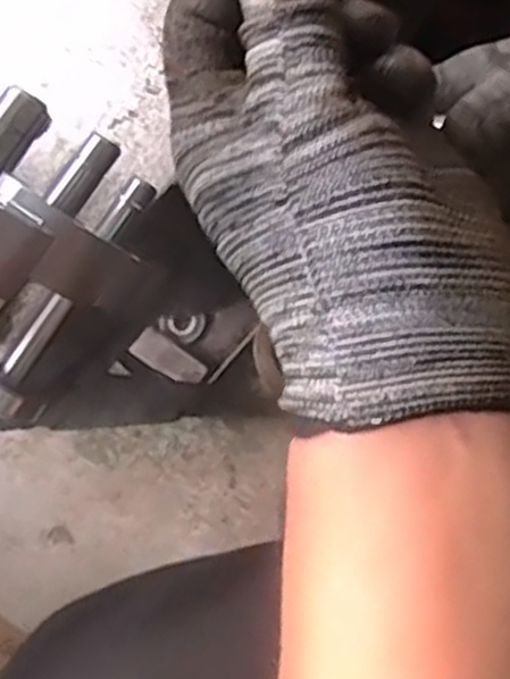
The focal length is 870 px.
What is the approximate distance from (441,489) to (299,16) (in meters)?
0.13

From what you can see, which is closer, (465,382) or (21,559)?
(465,382)

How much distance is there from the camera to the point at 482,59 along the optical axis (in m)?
0.31

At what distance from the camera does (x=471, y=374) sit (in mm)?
225

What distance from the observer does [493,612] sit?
237mm

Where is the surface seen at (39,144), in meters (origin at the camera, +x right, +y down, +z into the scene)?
(-0.092, -0.084, 0.375)

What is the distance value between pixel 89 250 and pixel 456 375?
0.12 meters

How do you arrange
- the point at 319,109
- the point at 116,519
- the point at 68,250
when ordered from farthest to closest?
1. the point at 116,519
2. the point at 68,250
3. the point at 319,109

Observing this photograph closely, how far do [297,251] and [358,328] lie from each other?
0.080ft

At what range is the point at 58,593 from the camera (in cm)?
80.6

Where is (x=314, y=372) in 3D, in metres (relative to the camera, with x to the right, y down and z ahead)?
(0.015, 0.008, 0.226)

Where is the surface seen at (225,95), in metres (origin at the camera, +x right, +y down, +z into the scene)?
(-0.009, -0.071, 0.249)

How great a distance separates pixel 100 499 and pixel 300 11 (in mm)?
643

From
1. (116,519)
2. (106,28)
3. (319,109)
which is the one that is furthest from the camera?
(116,519)

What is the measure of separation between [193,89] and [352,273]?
3.20 inches

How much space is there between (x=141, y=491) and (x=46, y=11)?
1.654ft

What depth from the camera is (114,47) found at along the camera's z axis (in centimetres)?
37.3

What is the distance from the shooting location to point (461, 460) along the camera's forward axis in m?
0.23

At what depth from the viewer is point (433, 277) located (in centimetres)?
21.7

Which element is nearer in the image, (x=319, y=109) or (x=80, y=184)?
(x=319, y=109)

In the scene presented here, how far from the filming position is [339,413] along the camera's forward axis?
222mm

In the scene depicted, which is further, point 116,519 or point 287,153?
point 116,519

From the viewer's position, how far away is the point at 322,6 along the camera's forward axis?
8.67 inches
